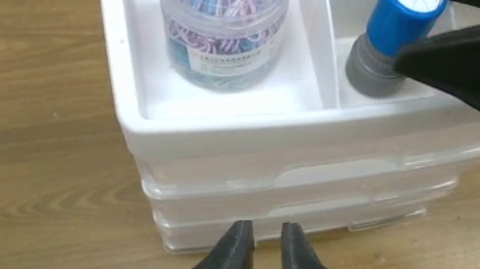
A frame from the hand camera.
**Along the gripper's pointing direction, how far is the fingertip plane from the small blue-capped tube?**
~111 mm

**To grab the small blue-capped tube, do I steer left or right?**
right

